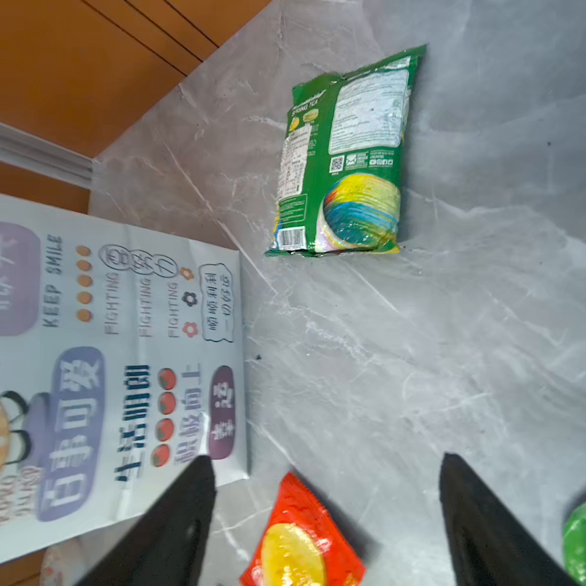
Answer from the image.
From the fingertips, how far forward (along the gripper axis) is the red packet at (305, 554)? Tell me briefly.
Looks like 2.8 in.
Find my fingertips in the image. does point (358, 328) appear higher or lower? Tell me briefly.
Point (358, 328) is higher in the image.
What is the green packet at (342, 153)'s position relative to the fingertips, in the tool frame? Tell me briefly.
Should be 0.6 in right, 2.3 in up and 8.1 in forward.
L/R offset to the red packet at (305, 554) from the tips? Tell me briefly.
Something like 0.5 in left.
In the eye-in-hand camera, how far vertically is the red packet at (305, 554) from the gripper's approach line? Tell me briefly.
7.5 in down.
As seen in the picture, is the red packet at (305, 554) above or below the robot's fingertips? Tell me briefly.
The red packet at (305, 554) appears below the robot's fingertips in the picture.
